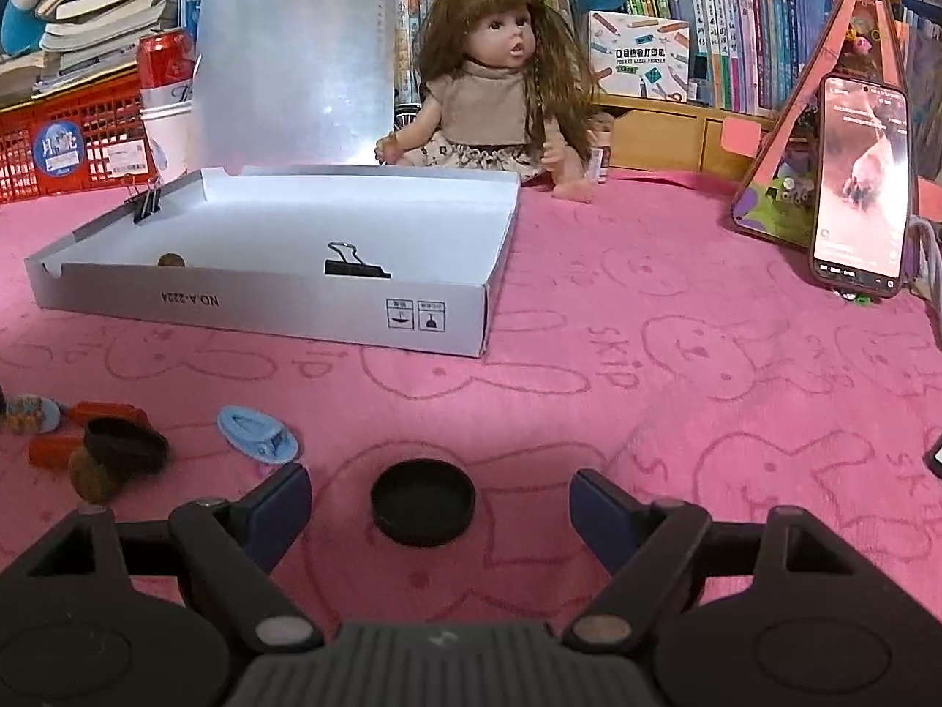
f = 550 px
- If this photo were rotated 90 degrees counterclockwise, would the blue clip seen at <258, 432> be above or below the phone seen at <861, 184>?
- below
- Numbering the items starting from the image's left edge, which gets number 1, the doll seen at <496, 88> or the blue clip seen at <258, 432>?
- the blue clip
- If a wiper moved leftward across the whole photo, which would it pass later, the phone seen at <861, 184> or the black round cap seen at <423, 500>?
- the black round cap
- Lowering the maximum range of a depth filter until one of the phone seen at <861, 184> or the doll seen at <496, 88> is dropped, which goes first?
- the doll
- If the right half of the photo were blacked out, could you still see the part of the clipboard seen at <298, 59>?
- yes
